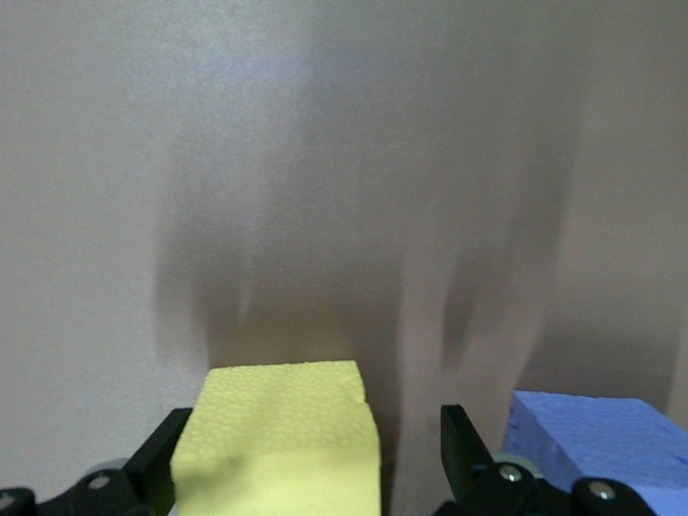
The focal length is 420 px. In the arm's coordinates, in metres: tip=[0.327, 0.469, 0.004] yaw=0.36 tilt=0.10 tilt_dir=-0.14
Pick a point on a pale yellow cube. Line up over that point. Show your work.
Pale yellow cube: pixel (281, 436)
Spot straight below the gripper: (318, 411)
Offset right in the image ≈ -0.011 m
Offset up in the image ≈ 0.016 m, after correcting for the viewing angle (in raw pixels, the point is below the landing spot)
Image right, in the arm's axes = (cos(yaw), sin(yaw)) = (cos(0.36), sin(0.36)) = (0.936, 0.352)
Image up, in the arm's axes = (-sin(yaw), cos(yaw)) = (-0.352, 0.936)
Move = offset right × image right + offset up × image up = -0.011 × (0.936, 0.352) + 0.016 × (-0.352, 0.936) = (-0.016, 0.011) m
Target = tip + move = (0.327, 0.469) + (-0.016, 0.011) = (0.311, 0.480) m
Length of the move = √((-0.016)² + 0.011²) = 0.019 m
Lined up before moving (within 0.02 m)? 0.019 < 0.02, so yes
